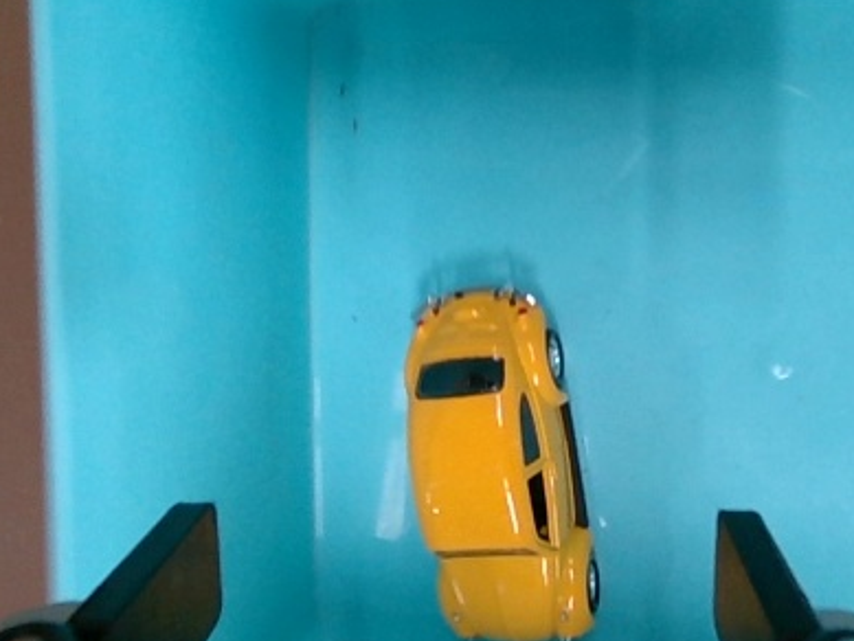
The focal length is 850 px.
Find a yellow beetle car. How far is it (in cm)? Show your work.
Location: (492, 446)
Edge pixels: (414, 482), (577, 455)
Size in pixels = sqrt((577 - 414)**2 + (482 - 455)**2) = 165 px
True size ~ 4.8 cm
Depth = focal length * true size / size in pixels = 850 * 4.8 / 165 = 24.7 cm
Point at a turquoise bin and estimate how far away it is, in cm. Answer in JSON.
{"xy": [819, 84], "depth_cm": 23.2}
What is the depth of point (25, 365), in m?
0.320
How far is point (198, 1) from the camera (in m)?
0.226
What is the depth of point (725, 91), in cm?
23.9
